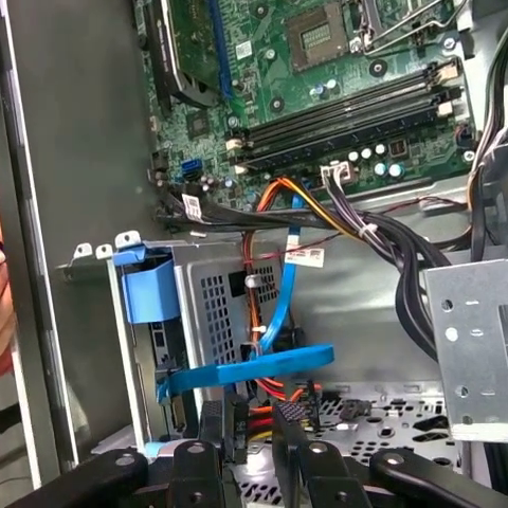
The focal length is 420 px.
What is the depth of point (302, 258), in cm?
27.4
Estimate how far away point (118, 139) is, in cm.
33.7
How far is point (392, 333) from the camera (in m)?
0.309
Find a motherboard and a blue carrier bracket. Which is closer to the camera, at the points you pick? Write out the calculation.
Motherboard: pixel (268, 89), depth ~ 32.6 cm
Blue carrier bracket: pixel (303, 359), depth ~ 18.5 cm
Comparison: 18.5 < 32.6
Closer: blue carrier bracket
